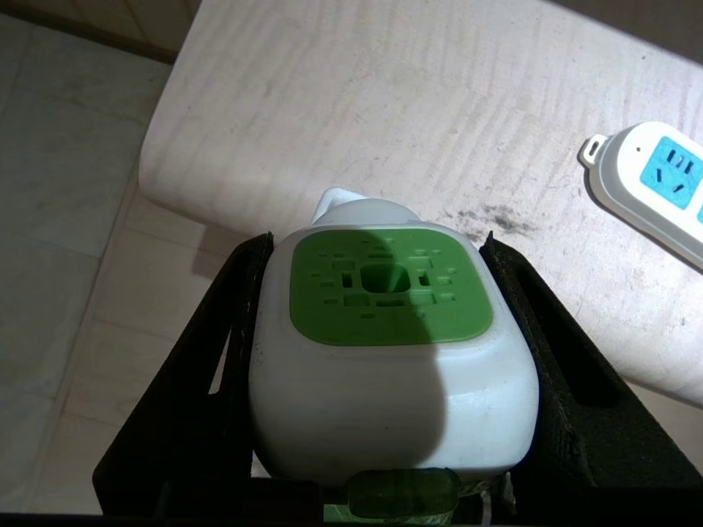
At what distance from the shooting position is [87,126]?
3.250 ft

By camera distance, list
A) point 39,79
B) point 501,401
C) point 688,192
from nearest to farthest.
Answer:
point 501,401 → point 688,192 → point 39,79

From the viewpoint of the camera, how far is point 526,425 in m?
0.07

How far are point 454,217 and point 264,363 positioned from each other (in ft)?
0.77

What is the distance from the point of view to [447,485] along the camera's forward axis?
0.227 ft

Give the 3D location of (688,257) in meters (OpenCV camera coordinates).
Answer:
(0.209, -0.004, 0.299)

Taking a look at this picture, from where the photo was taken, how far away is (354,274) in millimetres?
86

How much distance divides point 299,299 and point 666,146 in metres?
0.28

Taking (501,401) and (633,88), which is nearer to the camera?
(501,401)

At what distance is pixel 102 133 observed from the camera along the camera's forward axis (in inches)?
39.07

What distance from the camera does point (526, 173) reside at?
29.8cm

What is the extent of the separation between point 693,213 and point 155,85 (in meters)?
1.02

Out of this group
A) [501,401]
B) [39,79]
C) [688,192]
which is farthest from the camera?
[39,79]

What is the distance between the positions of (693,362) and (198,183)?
325mm

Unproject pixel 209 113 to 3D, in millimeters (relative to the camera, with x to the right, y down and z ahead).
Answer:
(-84, -89, 278)

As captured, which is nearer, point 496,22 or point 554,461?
point 554,461

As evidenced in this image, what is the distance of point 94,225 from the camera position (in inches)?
38.75

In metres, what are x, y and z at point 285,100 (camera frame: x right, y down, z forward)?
(-0.040, -0.098, 0.284)

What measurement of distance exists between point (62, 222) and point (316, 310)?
3.572 ft

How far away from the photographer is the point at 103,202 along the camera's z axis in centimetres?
98.7

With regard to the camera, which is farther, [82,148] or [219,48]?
[82,148]

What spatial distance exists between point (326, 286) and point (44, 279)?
43.20 inches

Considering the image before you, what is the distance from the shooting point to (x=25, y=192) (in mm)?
976
